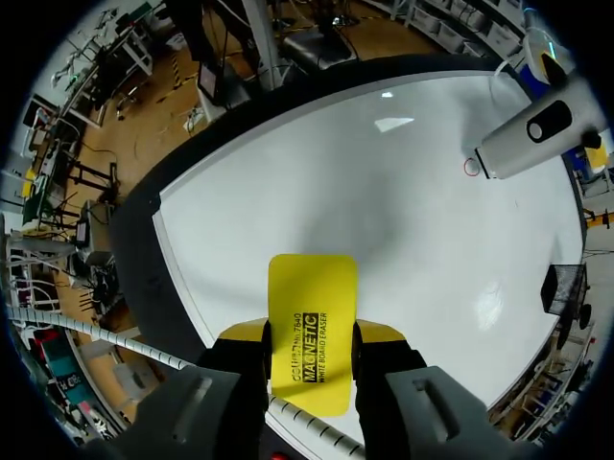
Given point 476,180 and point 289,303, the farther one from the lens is point 476,180.
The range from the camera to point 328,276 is 10.0 cm.
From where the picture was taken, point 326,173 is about 19.4 cm away.
